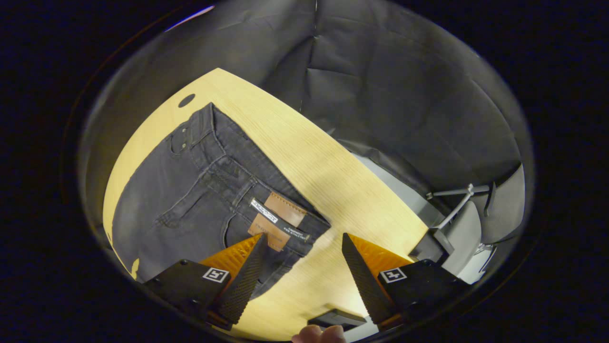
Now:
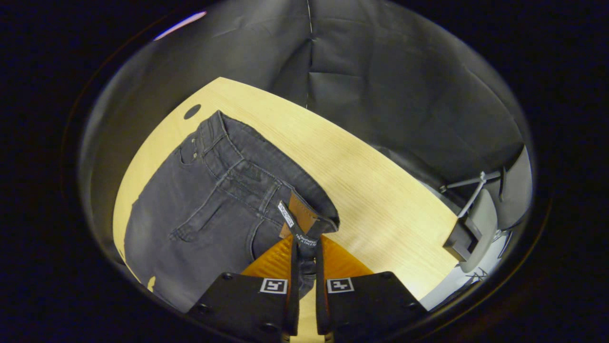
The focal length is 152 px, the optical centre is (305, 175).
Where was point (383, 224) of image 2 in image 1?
[350, 228]
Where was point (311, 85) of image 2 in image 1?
[308, 81]
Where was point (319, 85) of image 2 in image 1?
[316, 81]
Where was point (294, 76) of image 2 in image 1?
[291, 71]
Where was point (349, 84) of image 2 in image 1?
[347, 83]
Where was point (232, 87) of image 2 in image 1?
[227, 80]
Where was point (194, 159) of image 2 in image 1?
[182, 150]
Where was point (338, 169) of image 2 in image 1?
[313, 172]
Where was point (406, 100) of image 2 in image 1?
[402, 105]
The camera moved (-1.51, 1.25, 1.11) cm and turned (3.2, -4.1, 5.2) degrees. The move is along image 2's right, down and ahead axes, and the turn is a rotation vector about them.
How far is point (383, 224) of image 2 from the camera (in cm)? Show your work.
Same point in image 1: (350, 228)
Lens distortion: too large to triangulate
Depth by eye ≈ 14.3 cm
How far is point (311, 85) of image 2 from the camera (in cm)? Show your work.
Same point in image 1: (308, 81)
Lens distortion: too large to triangulate
Depth by eye ≈ 67.6 cm
